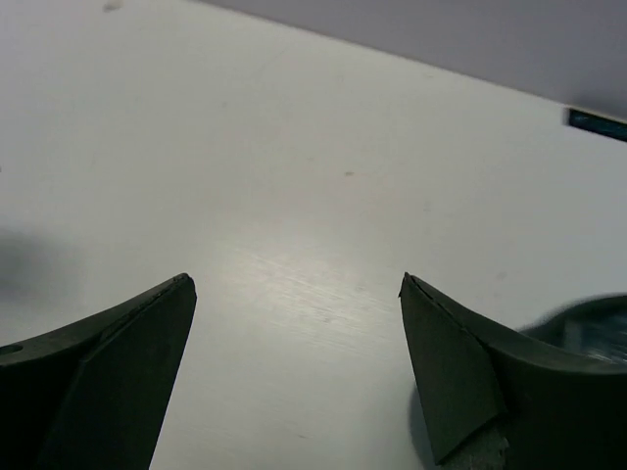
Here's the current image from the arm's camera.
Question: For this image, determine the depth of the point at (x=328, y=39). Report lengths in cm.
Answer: The point at (x=328, y=39) sits about 58 centimeters away.

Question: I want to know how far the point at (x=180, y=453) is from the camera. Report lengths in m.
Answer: Somewhere near 0.40 meters.

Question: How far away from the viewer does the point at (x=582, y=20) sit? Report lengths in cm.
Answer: The camera is 45 centimeters from the point at (x=582, y=20).

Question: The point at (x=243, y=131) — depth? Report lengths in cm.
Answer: About 53 centimeters.

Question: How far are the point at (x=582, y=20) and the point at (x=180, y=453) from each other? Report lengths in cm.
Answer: 67 centimeters or so.

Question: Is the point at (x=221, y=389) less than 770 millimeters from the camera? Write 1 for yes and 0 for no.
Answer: 1

